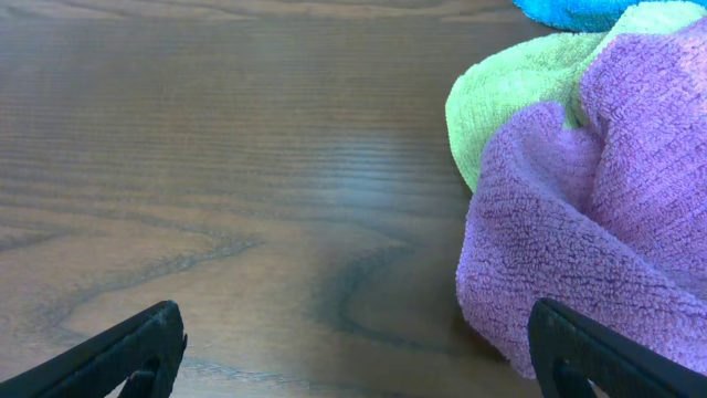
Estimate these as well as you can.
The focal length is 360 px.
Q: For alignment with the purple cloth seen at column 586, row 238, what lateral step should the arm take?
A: right 8.0 cm
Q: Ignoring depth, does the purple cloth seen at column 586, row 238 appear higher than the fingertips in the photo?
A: yes
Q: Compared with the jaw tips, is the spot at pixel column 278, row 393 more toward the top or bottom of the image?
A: bottom
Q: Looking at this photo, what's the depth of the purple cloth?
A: 12.1 cm
